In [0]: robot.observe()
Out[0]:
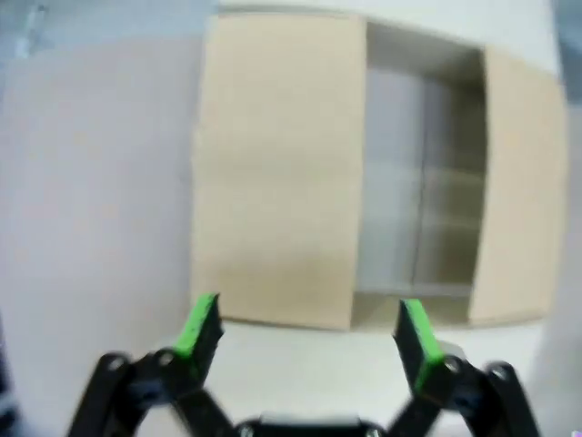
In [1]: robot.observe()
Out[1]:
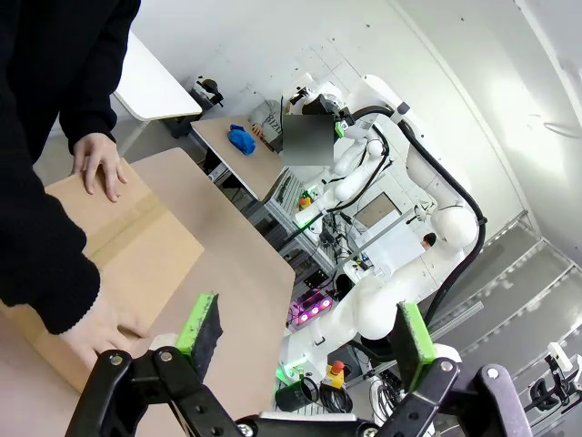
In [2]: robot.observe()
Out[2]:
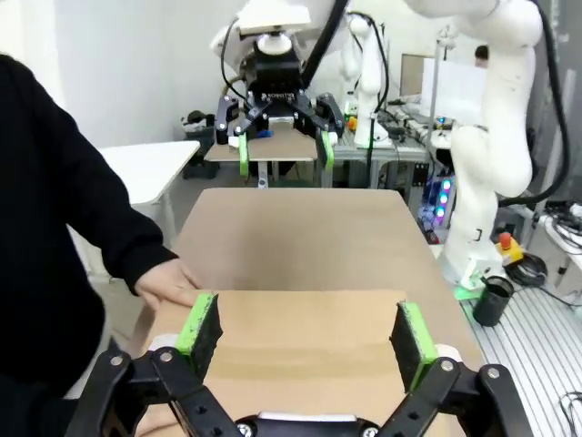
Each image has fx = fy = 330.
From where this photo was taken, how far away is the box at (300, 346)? 14.8 in or so.
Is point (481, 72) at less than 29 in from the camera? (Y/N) N
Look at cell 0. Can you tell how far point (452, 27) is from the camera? 9.1 in or so.
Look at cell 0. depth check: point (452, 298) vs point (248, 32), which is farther Point (452, 298) is further.
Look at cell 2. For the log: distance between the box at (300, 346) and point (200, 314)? It's about 11.1 in.
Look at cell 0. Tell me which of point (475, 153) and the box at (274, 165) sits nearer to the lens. That's the box at (274, 165).
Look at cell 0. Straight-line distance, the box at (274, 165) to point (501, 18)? Best guess: 10.7 in.
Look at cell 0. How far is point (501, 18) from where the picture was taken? Approximately 9.1 in.
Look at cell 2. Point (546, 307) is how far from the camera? It's 27.2 in away.
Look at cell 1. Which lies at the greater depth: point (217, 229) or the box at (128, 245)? Probably point (217, 229).
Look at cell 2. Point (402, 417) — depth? Around 2.8 in.
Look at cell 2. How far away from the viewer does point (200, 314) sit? It's about 4.7 in away.
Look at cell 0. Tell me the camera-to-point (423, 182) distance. The camera is 13.6 in from point (423, 182).
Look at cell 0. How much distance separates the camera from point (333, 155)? Depth: 9.3 in.
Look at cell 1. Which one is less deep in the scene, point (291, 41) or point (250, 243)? Point (250, 243) sits closer.
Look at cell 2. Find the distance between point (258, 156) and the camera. I'd say 61.4 in.
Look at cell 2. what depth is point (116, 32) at Around 68.0 in.
